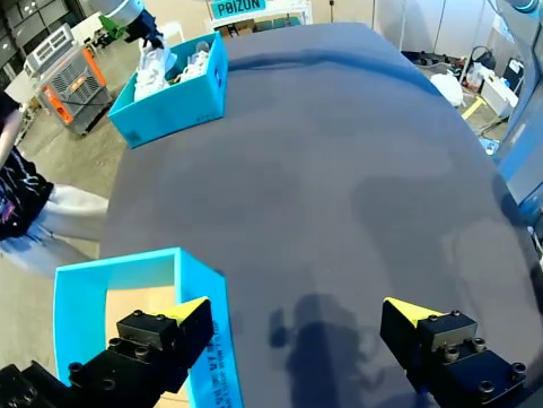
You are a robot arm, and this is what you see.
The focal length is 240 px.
Tell me: the spot at (243,192) or the spot at (146,283), which is nearer the camera? Reply in plain English.
Answer:
Closer: the spot at (146,283)
Determine whether the spot at (456,155) is positioned farther from the camera than the spot at (458,110).
Answer:
No
depth from camera for the spot at (311,309)
A rough figure will do. Reply in plain English.
Answer:
About 33 centimetres.
